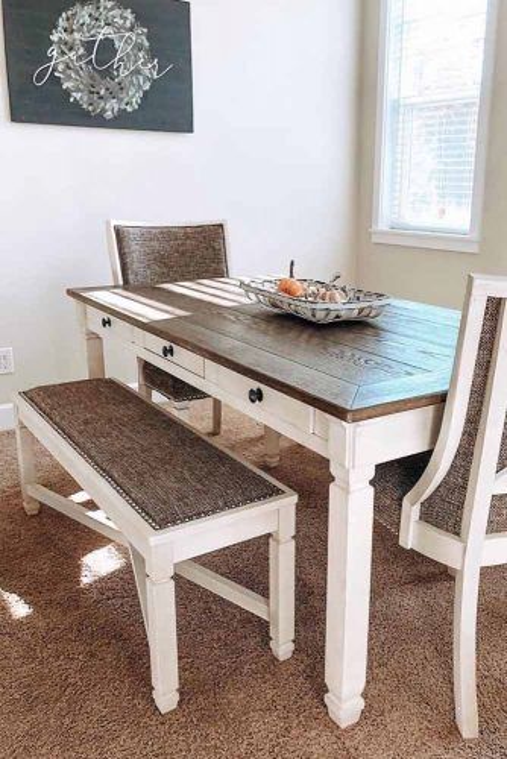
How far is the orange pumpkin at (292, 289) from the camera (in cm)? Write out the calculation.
Endpoints: (278, 283), (304, 292)
True size ≈ 8.1 cm
Size in pixels = √((304 - 278)² + (292 - 283)²) = 28 px
Focal length ≈ 690 px
Distance from the camera = focal length × true size / size in pixels = 690 × 8.1 / 28 = 199.6 cm
